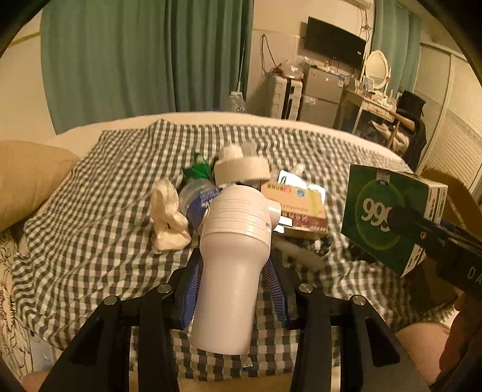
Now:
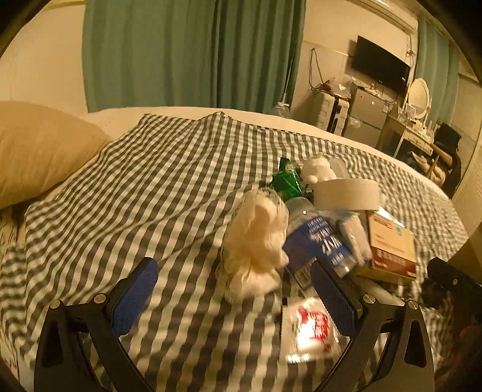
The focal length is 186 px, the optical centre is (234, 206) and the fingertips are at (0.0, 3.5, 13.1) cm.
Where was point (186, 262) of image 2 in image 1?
[132, 235]
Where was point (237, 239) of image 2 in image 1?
[153, 212]
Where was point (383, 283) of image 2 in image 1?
[292, 239]
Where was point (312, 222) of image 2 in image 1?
[204, 195]
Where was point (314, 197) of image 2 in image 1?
[214, 177]
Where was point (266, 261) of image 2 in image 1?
[171, 224]
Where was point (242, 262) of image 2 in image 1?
[159, 228]
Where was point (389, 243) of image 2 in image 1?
[286, 204]
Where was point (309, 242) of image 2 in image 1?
[201, 209]
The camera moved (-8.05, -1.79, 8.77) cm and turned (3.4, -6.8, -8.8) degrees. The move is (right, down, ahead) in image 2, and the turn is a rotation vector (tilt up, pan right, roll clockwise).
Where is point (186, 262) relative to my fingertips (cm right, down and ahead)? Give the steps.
Match in image 1: (132, 235)
Lens distortion: too large to triangulate
Depth ≈ 17.6 cm
Right of the camera ≈ -4.7 cm
Down from the camera ≈ 5.6 cm
From the fingertips = (right, down, depth) - fingertips = (-4.7, 5.6, 17.6) - (0.0, 3.5, 13.1) = (-4.7, 2.1, 4.5) cm
Would closing now pinch that exact spot? no
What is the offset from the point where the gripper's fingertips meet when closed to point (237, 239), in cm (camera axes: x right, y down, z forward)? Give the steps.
Match in image 1: (153, 212)
Lens distortion: too large to triangulate
Depth ≈ 14.6 cm
Right of the camera = (x - centre x) * depth / focal length = (237 - 234) * 14.6 / 186 = 0.2 cm
Down from the camera = (y - centre y) * depth / focal length = (239 - 206) * 14.6 / 186 = 2.6 cm
From the fingertips = (right, down, depth) - fingertips = (0.2, 2.6, 14.6) - (0.0, 3.5, 13.1) = (0.2, -0.9, 1.5) cm
Would closing now pinch that exact spot? no
